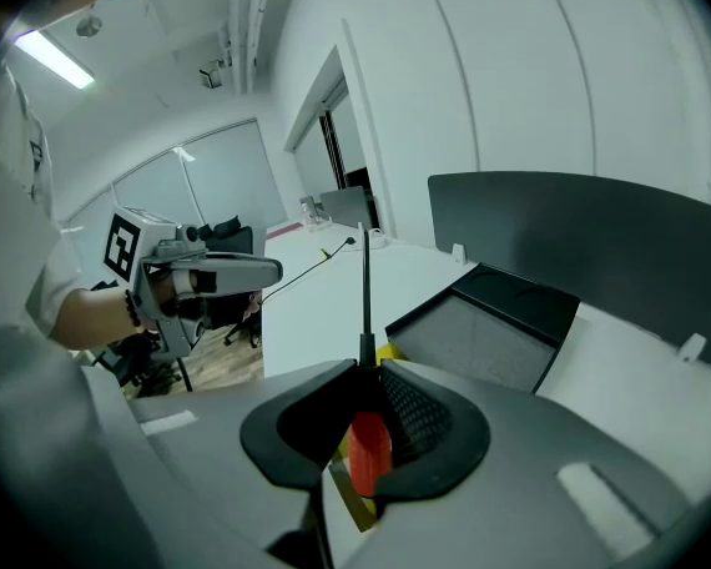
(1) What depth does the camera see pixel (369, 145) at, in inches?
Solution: 28.9 in
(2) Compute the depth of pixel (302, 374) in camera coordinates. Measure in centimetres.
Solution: 9.0 cm
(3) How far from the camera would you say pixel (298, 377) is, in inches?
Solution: 3.4 in
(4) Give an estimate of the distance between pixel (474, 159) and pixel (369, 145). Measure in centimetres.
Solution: 51.6 cm
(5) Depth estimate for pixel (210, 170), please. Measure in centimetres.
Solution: 199.3 cm
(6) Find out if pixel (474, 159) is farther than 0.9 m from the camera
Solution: no
